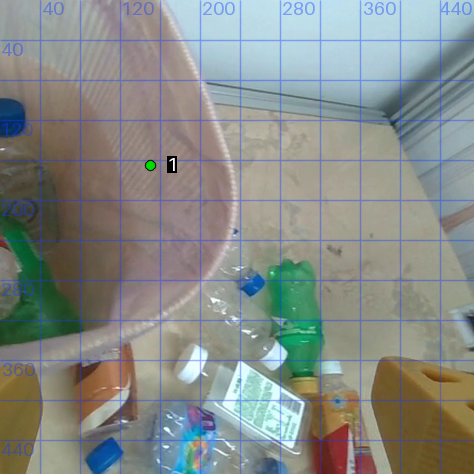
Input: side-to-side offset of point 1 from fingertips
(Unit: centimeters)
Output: left by 3.2 centimeters
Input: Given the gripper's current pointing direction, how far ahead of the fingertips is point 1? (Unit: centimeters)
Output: 17.9 centimeters
